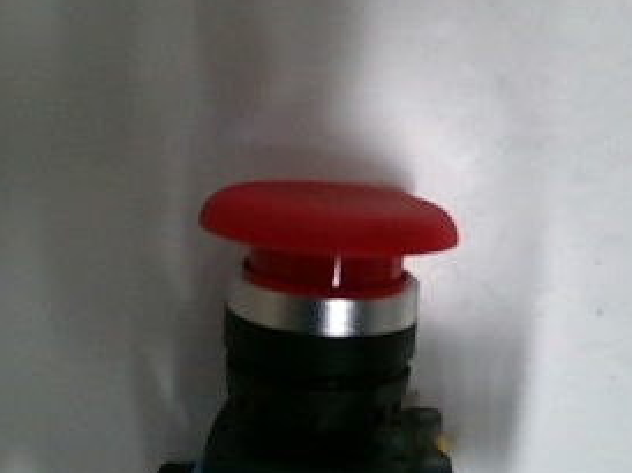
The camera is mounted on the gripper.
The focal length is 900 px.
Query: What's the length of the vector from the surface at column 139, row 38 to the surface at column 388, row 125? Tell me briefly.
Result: That's roughly 1.8 inches.
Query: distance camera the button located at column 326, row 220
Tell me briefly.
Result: Looks like 5.4 inches.
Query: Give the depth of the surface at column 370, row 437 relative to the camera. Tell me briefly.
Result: It's about 5.6 inches away.
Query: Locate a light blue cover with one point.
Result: I can't answer that: there isn't a light blue cover in the photo.
